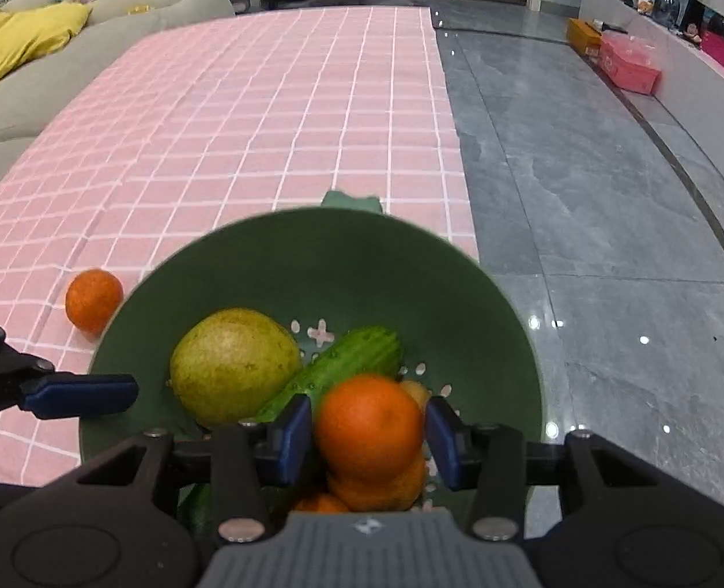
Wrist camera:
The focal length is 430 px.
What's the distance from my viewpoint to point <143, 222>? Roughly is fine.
35 centimeters
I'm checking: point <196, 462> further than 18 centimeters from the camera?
No
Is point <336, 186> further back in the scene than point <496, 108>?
No
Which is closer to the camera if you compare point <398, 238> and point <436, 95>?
Point <398, 238>
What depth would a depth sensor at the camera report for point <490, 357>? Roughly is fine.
19 centimeters
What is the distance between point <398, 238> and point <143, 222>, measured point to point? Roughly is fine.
25 centimeters
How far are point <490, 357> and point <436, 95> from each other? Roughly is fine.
38 centimeters
